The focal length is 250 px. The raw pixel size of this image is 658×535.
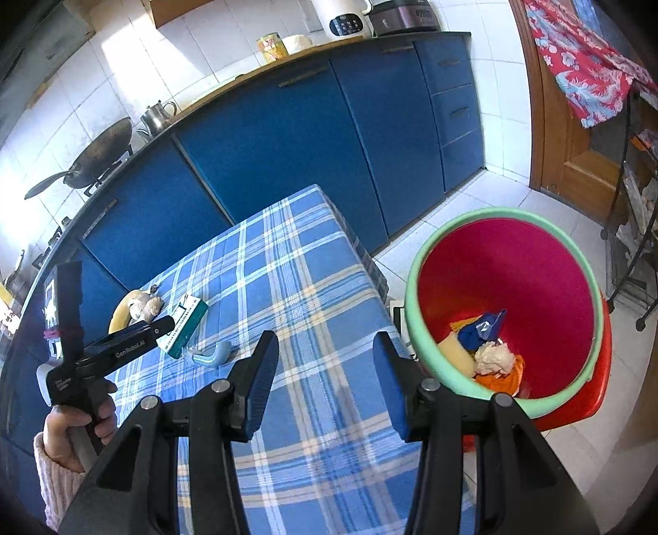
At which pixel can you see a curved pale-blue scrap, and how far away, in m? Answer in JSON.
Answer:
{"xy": [212, 354], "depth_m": 0.237}

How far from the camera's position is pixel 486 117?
89.1cm

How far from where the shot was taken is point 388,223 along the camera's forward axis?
38.12 inches

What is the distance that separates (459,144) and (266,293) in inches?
44.07

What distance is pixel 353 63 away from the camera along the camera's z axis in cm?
55.4

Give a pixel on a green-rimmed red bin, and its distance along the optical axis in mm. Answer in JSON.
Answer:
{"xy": [508, 303], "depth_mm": 332}

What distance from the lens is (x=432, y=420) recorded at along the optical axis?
0.199 feet

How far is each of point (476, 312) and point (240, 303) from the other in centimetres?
38.3

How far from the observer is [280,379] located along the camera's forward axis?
0.695ft

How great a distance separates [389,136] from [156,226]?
773mm

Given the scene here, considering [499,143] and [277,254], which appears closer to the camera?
[277,254]

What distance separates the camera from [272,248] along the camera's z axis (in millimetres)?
346

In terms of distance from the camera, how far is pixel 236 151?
22.05 inches

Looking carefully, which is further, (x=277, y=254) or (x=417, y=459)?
(x=277, y=254)

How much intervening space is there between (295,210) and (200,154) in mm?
343

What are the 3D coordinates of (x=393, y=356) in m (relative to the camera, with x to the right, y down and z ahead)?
(0.027, 0.034, 0.096)

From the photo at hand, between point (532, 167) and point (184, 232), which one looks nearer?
point (184, 232)

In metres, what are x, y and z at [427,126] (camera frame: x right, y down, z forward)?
(0.390, -0.564, 0.806)

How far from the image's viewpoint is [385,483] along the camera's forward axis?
0.124m
